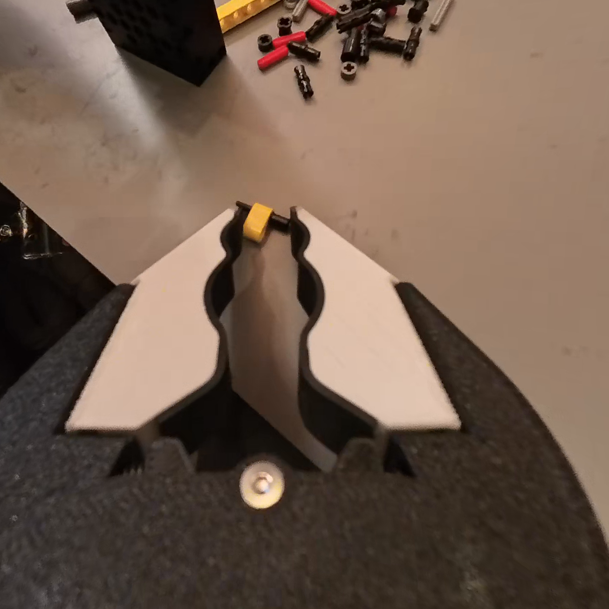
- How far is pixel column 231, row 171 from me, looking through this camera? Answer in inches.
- About 6.1 inches from the camera.
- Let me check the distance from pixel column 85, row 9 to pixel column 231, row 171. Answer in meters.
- Around 0.127 meters.
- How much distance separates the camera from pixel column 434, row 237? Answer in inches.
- About 5.9 inches.
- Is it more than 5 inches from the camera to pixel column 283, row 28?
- yes
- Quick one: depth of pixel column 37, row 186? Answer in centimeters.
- It's 15.4 centimeters away.
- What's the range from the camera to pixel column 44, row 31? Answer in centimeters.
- It's about 16.7 centimeters away.
